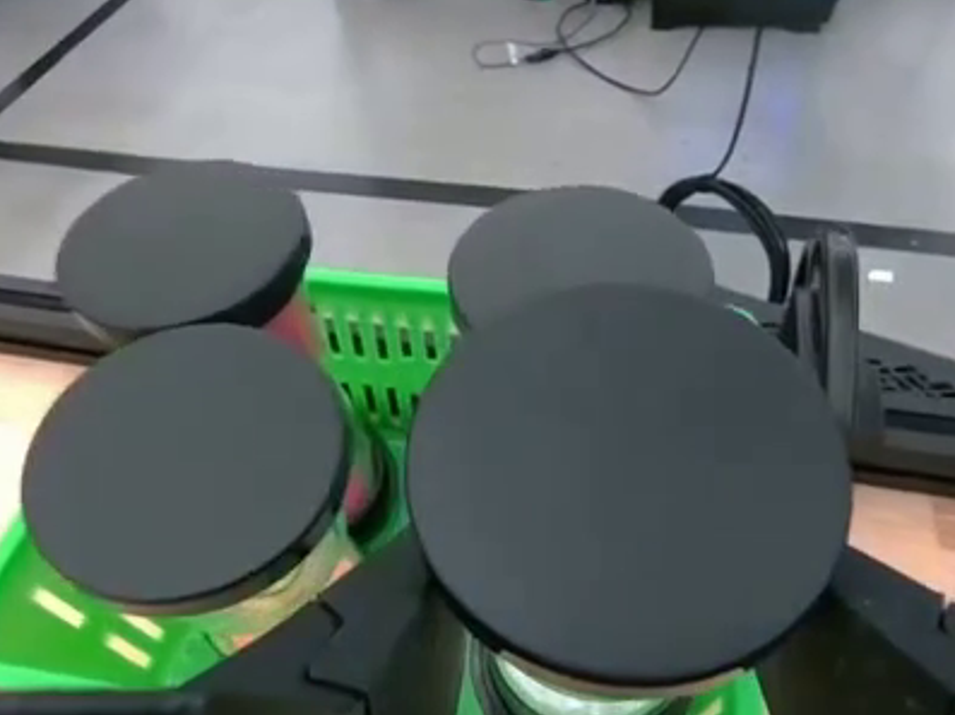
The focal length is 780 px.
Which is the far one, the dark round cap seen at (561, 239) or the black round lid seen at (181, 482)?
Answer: the dark round cap
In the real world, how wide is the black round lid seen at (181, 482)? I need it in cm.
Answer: 4.8 cm
